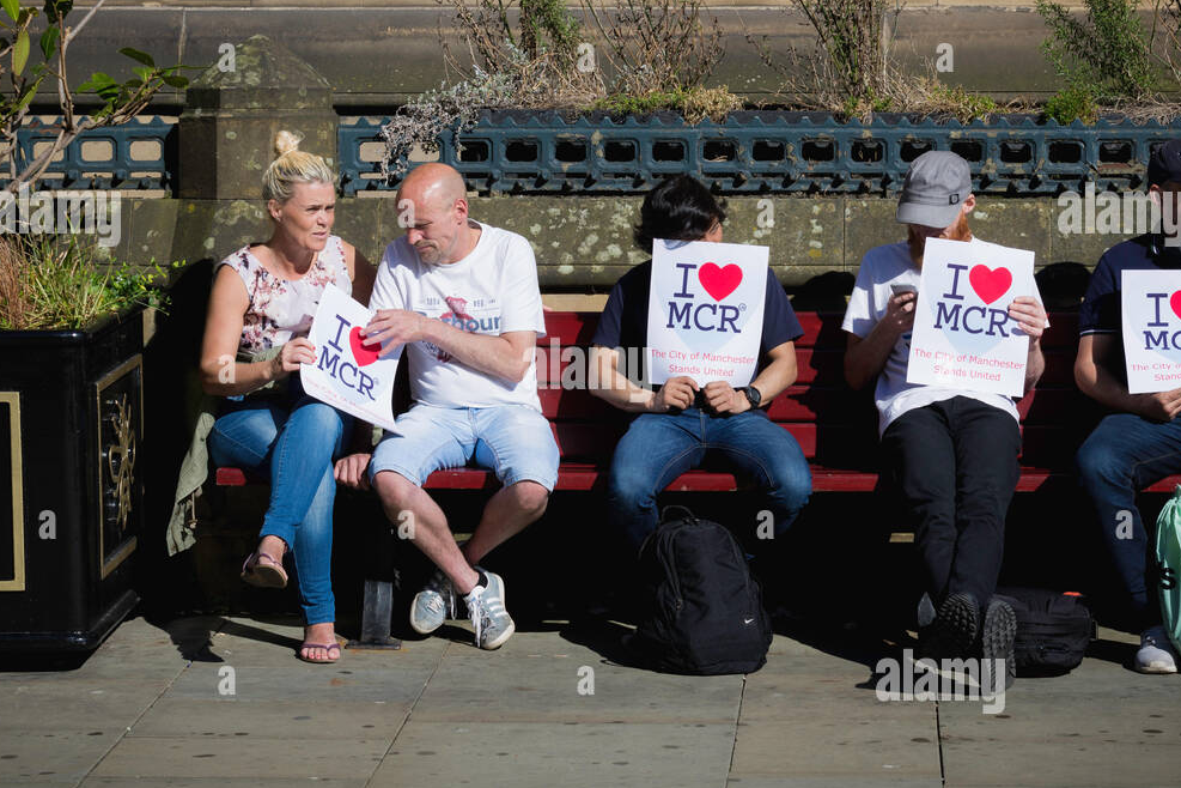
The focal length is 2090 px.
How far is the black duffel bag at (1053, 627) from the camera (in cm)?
661.7
